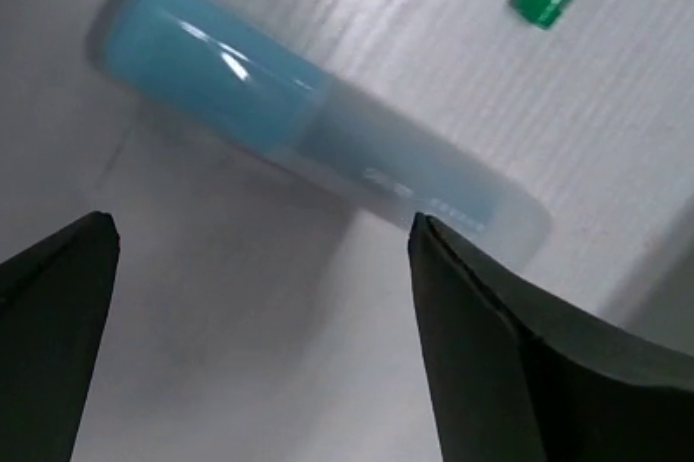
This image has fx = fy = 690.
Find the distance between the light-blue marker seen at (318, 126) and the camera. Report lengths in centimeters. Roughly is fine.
16cm.
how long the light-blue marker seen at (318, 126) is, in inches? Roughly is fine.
5in.
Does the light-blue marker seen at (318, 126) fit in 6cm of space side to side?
Yes.
